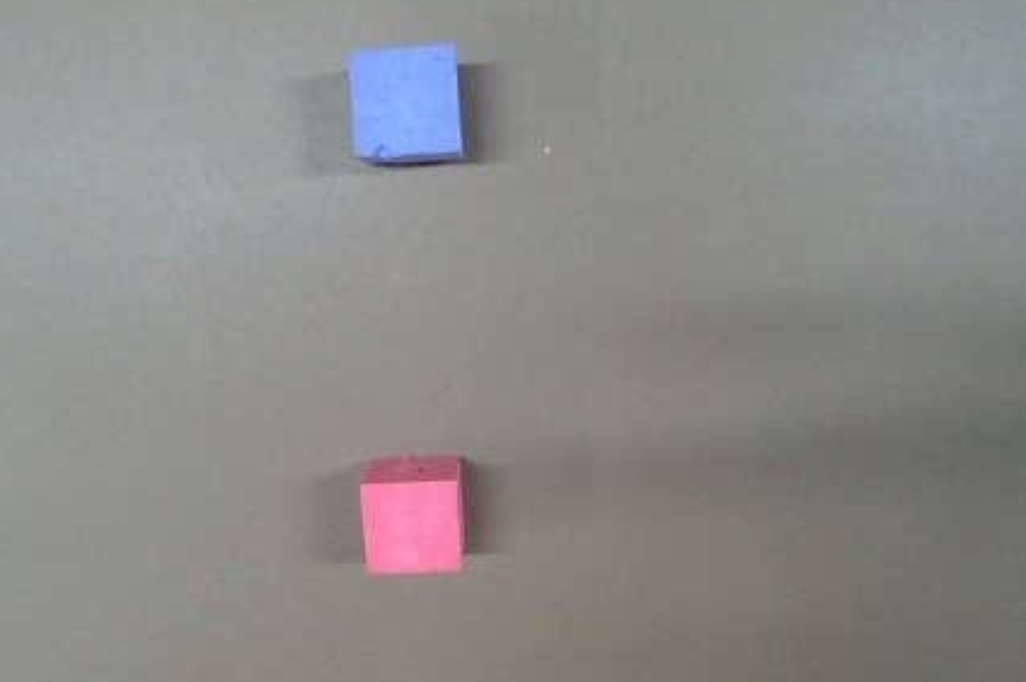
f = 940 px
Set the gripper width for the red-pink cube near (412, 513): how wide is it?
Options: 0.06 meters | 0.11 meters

0.06 meters

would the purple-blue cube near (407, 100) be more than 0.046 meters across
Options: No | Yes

Yes

